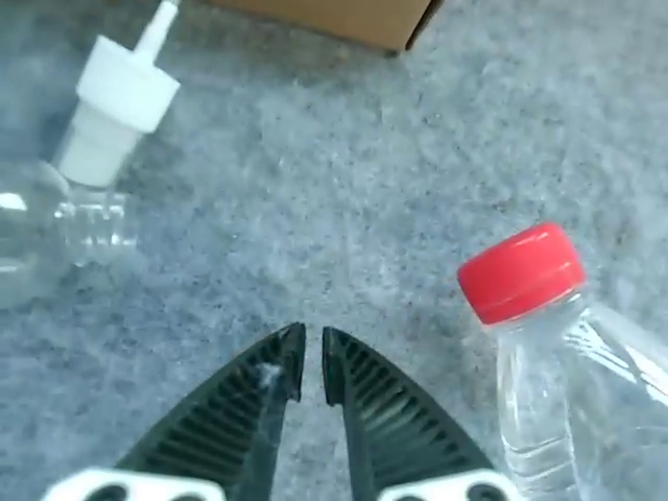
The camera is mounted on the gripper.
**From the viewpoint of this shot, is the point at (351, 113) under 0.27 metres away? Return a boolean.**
True

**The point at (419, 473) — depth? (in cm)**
About 8 centimetres.

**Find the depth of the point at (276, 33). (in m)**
About 0.16 metres.

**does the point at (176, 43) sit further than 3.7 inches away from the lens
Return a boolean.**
True

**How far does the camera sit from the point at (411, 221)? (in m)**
About 0.16 metres.

